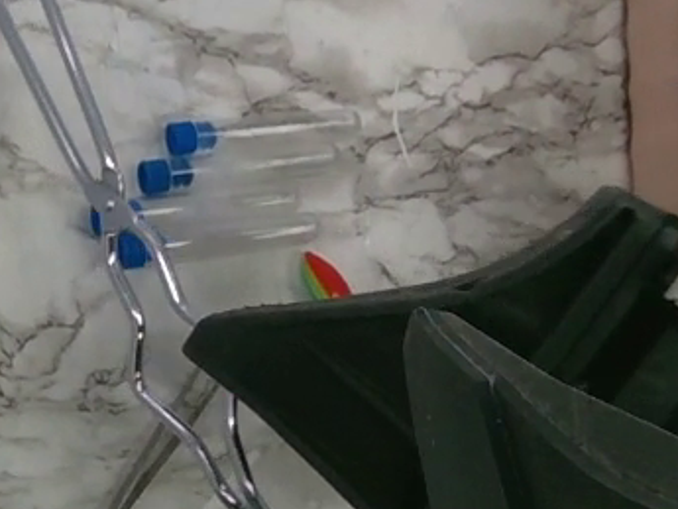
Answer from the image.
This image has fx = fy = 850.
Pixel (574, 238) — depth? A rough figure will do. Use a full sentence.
The distance between the lens and pixel (574, 238) is 0.20 metres.
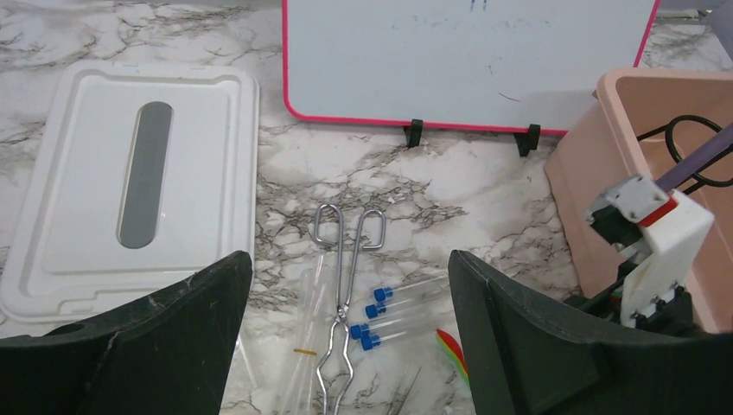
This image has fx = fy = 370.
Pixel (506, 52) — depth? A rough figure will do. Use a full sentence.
The distance between the lens and pixel (506, 52) is 0.42 metres.
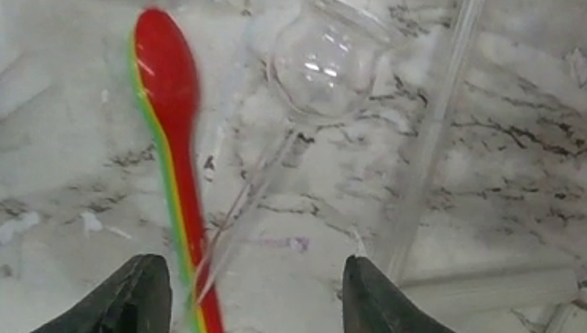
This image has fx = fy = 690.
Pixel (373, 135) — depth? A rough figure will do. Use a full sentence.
The distance between the lens and pixel (373, 135) is 0.21 metres.
